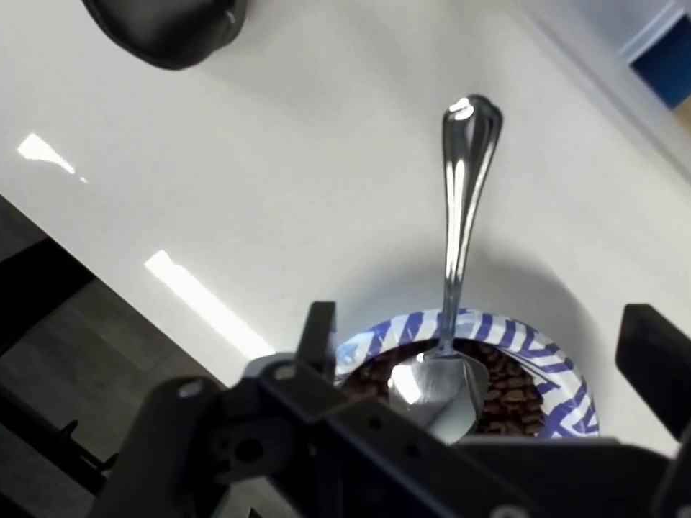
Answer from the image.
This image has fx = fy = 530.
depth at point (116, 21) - 7.2 in
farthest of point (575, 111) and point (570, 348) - point (570, 348)
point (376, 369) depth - 10.1 in
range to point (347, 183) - 9.6 in
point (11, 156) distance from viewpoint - 9.7 in
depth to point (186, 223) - 10.0 in
